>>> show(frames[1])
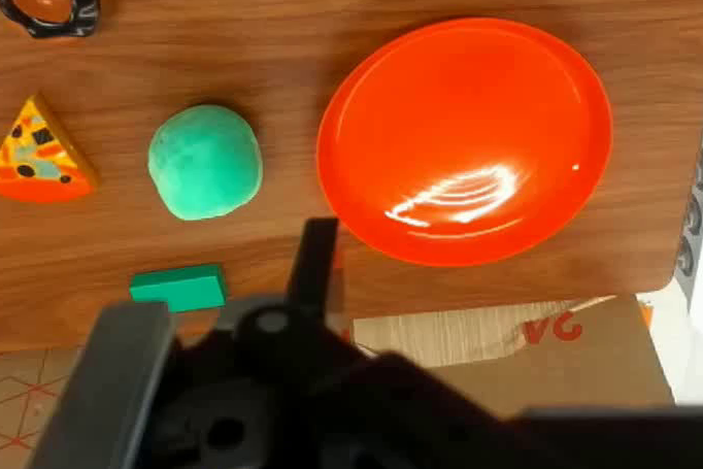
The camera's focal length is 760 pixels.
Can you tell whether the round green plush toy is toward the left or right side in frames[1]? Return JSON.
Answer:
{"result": "left"}
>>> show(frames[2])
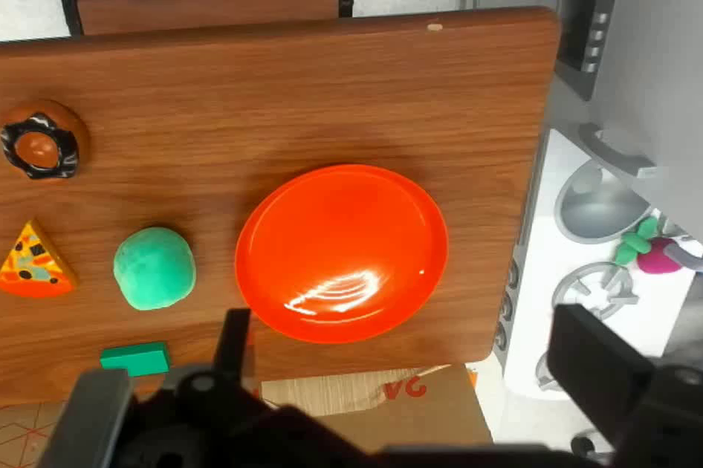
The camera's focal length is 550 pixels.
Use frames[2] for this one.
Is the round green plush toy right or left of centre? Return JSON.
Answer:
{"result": "left"}
